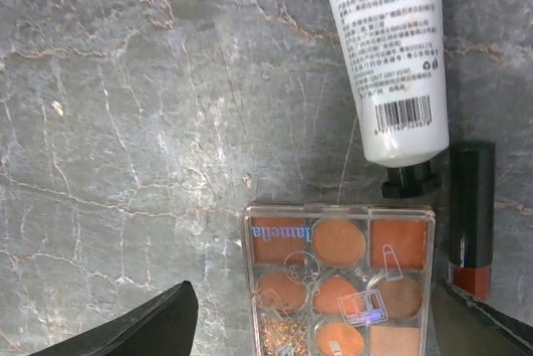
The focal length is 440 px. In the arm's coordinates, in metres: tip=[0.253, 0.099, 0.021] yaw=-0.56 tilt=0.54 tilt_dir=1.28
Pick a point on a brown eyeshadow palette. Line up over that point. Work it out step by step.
Brown eyeshadow palette: pixel (339, 258)
Going straight down, the gripper lands at: (318, 278)
Gap right in the image ≈ 0.008 m
Gap up in the image ≈ 0.008 m
Image right, in the arm's axes = (cos(yaw), sin(yaw)) = (cos(-0.56), sin(-0.56)) = (0.847, -0.531)
Image up, in the arm's axes = (-sin(yaw), cos(yaw)) = (0.531, 0.847)
Move = gap right · image right + gap up · image up = 0.008 · (0.847, -0.531) + 0.008 · (0.531, 0.847) = (0.011, 0.003) m
Goal = tip + move = (0.253, 0.099) + (0.011, 0.003) = (0.264, 0.102) m
Length of the move = √(0.011² + 0.003²) = 0.011 m
Lined up before moving (within 0.02 m)? 0.011 < 0.02, so yes
